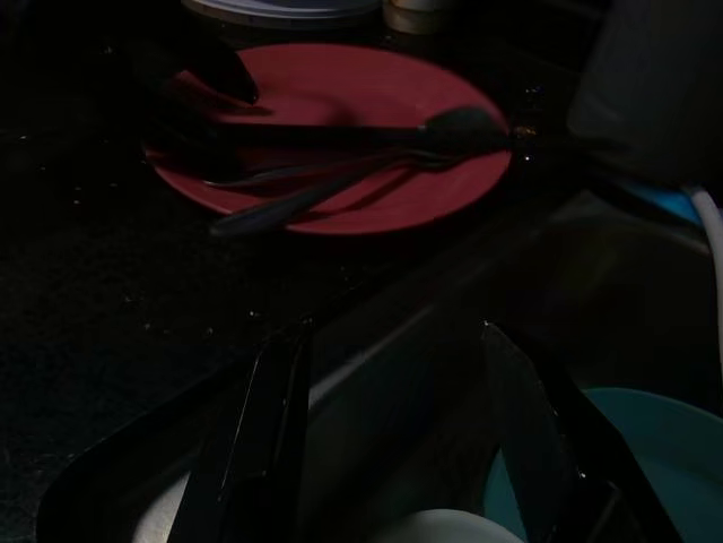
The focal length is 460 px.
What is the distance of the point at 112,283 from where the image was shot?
18.6cm

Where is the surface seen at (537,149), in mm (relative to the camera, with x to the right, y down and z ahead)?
(121, -77, 311)

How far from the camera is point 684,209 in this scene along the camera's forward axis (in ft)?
1.033

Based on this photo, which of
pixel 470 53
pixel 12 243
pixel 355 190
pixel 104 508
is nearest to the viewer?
pixel 104 508

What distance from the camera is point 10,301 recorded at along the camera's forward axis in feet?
0.569

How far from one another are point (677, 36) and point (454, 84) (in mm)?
129

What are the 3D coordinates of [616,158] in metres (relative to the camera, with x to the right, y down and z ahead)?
(0.176, -0.071, 0.311)

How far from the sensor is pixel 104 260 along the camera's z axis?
19.5cm

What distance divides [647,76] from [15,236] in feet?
1.153

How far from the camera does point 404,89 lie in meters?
0.325

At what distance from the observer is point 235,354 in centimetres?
17.0

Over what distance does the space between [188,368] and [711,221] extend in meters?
0.324

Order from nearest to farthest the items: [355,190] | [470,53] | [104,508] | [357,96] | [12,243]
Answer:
[104,508] → [12,243] → [355,190] → [357,96] → [470,53]

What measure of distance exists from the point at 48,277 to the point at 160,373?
71 millimetres

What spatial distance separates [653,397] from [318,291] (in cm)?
19.0

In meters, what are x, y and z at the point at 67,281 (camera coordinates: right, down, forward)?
(-0.120, 0.008, 0.184)

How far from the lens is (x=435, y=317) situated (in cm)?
24.7

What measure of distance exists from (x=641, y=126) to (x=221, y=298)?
280 millimetres

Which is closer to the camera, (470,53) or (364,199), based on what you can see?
(364,199)

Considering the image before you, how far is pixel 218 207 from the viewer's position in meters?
0.208

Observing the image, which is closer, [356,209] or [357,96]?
[356,209]

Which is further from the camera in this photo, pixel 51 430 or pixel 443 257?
pixel 443 257

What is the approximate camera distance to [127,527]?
13.9cm
